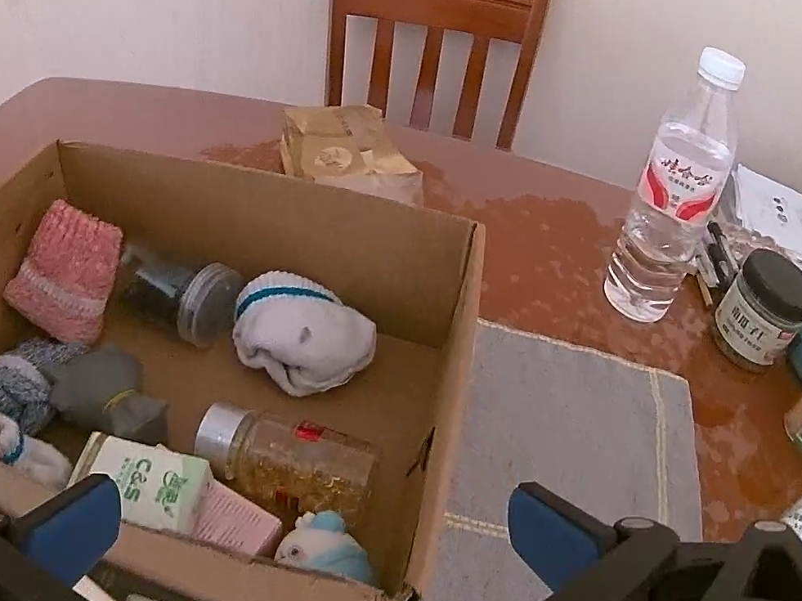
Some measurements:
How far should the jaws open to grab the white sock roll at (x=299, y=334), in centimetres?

roughly 8.7 cm

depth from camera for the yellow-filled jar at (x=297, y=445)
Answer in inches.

The camera is 11.7 in from the yellow-filled jar at (x=297, y=445).

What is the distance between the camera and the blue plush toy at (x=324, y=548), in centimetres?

That's 25.8 cm.

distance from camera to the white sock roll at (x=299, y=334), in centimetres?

34.3 cm or so.

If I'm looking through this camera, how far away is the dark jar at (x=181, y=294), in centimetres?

Its depth is about 36.3 cm.

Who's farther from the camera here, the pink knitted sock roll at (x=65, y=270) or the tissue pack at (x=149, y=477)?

It's the pink knitted sock roll.

